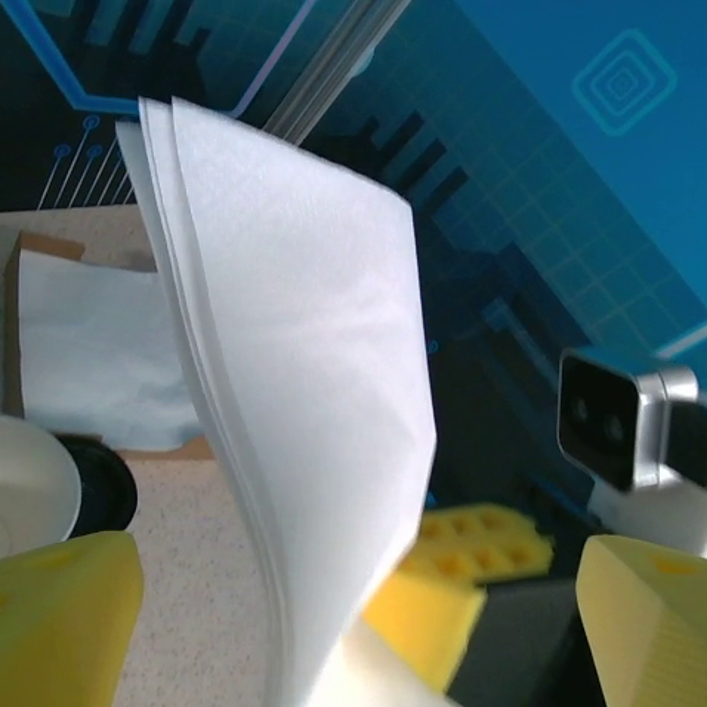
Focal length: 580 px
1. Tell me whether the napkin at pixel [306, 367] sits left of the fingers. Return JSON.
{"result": true}
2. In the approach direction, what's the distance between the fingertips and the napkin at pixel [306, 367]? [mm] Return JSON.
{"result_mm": 53}
